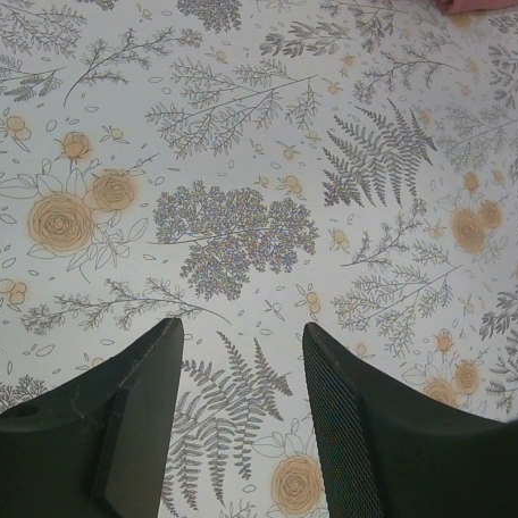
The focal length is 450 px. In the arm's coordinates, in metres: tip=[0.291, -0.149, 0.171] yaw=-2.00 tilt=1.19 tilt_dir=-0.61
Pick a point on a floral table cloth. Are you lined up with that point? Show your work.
Floral table cloth: at (382, 170)
Going straight down, the gripper lands at: (144, 364)
Offset right in the picture ≈ 0.202 m
Offset up in the picture ≈ 0.178 m
Picture right, in the arm's axes = (cos(yaw), sin(yaw)) = (cos(-2.00), sin(-2.00)) = (-0.416, -0.909)
Picture up, in the arm's axes = (-sin(yaw), cos(yaw)) = (0.909, -0.416)
Move = offset right · picture right + offset up · picture up = 0.202 · (-0.416, -0.909) + 0.178 · (0.909, -0.416) = (0.078, -0.258) m
Goal = tip + move = (0.291, -0.149) + (0.078, -0.258) = (0.369, -0.407) m
Length of the move = √(0.078² + (-0.258)²) = 0.270 m
Lined up (within 0.02 m)? 0.270 ≥ 0.02, so no
